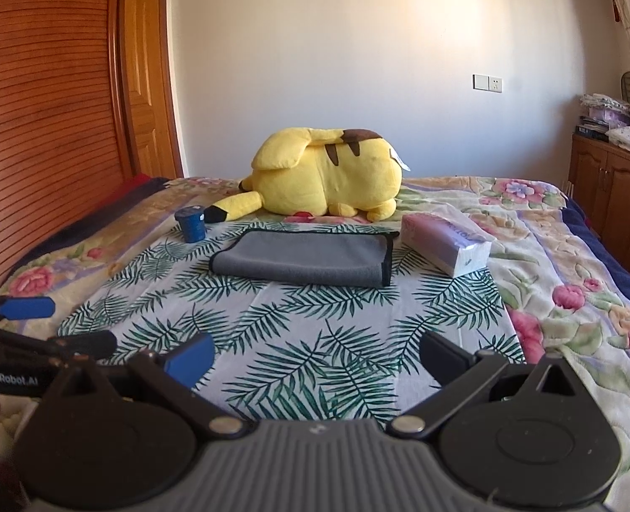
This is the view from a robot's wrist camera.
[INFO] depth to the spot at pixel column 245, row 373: 31 cm
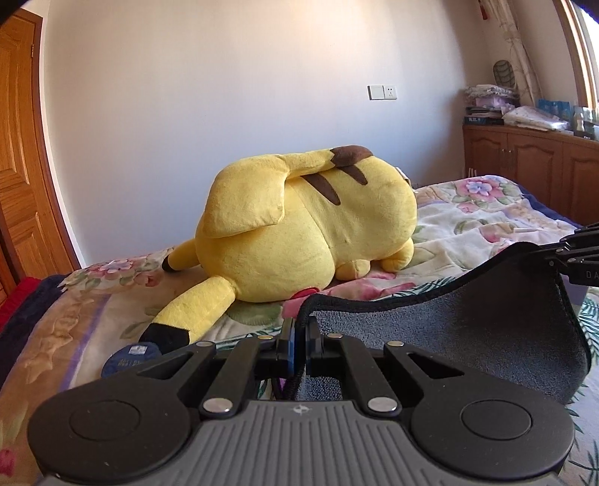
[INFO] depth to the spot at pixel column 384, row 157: 141 cm
